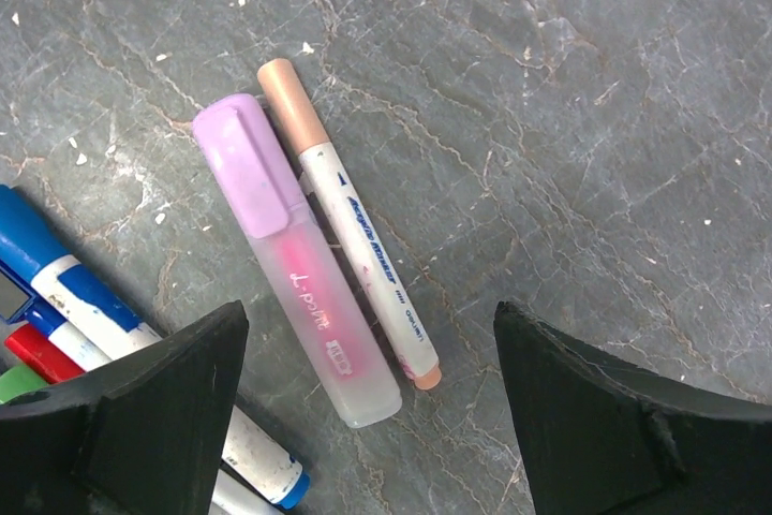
Along the gripper's pointing direction, how far is the fingertip plane from the blue cap at 9,220?
Around 1.7 cm.
Distance from the end of the fingers to the red cap at 41,352, please.
Around 10.7 cm.
Question for the scene: gripper goes 9 cm ahead in its facing direction — is the peach cap at 290,91 still beyond it?
Nope.
In this image, is the pink highlighter less than 4.5 cm from the tips of the fingers?
Yep.
lateral offset of the blue cap at 9,220 from the gripper fingers?
11.1 cm left.
In this image, how far are the gripper's fingertips from the white pen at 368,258?
Around 1.9 cm.
Where does the peach cap at 290,91 sit, left or right, with respect to the gripper?
Left.
